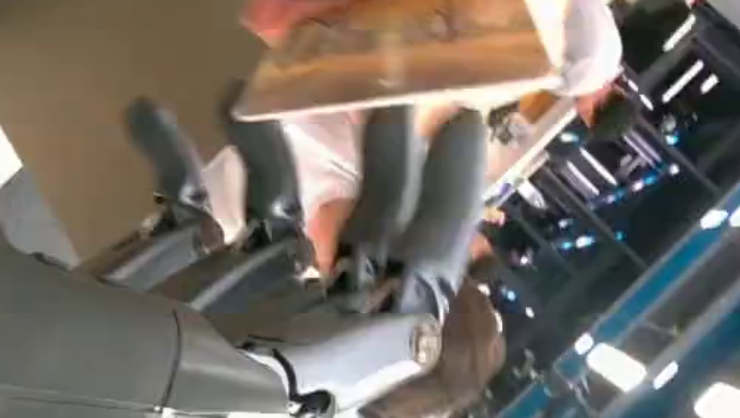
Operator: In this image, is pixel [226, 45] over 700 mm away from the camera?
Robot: no
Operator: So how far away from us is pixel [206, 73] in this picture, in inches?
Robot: 15.0 in or so.
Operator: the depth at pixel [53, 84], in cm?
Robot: Close to 40.6 cm.
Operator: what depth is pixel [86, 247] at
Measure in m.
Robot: 0.362 m from the camera.
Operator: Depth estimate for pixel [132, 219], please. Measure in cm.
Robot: 35.9 cm, roughly.
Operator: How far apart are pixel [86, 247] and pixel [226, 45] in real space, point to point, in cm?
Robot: They're about 14.3 cm apart.
